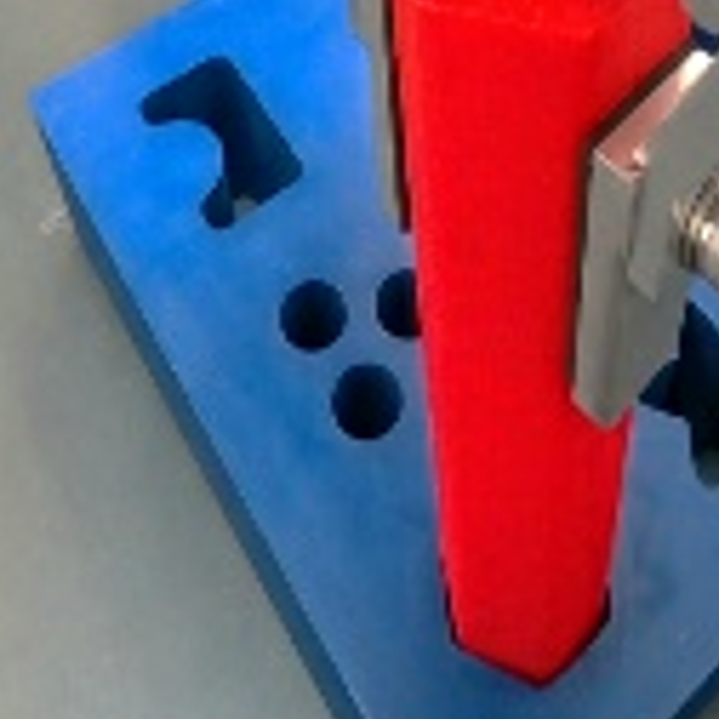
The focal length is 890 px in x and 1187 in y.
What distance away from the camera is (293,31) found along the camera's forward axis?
29.9cm

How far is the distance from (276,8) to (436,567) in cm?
15.9

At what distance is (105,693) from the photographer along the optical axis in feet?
0.85

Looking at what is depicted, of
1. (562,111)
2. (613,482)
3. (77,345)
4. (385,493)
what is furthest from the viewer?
(77,345)

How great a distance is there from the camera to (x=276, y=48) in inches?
11.65

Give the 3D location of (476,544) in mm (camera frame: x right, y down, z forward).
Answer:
(24, 28, 176)

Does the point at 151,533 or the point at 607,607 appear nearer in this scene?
the point at 607,607

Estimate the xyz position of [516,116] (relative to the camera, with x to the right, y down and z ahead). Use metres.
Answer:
(0.020, -0.023, 0.114)

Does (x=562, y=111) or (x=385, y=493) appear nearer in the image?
(x=562, y=111)

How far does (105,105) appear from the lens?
0.29 meters

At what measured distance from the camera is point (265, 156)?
0.30m

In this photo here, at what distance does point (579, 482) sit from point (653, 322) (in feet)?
0.13

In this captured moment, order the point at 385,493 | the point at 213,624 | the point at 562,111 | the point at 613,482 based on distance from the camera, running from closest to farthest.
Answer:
the point at 562,111 → the point at 613,482 → the point at 385,493 → the point at 213,624

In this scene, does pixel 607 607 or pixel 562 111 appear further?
pixel 607 607

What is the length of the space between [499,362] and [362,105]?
0.15 m

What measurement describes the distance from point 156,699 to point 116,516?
0.05 meters

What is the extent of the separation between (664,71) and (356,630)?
12.8 centimetres

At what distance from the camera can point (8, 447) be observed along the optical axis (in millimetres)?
298

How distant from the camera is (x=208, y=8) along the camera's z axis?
12.02 inches

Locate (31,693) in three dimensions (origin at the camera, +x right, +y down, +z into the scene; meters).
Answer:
(-0.092, 0.071, 0.261)

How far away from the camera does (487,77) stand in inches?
4.42

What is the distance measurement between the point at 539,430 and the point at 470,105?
2.01 inches

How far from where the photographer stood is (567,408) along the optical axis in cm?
14.7
